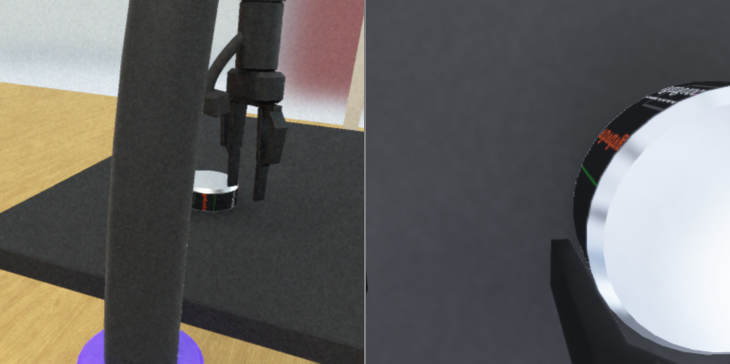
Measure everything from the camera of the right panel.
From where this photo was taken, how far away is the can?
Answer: 11.7 cm.
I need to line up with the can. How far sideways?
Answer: 6.0 cm right.
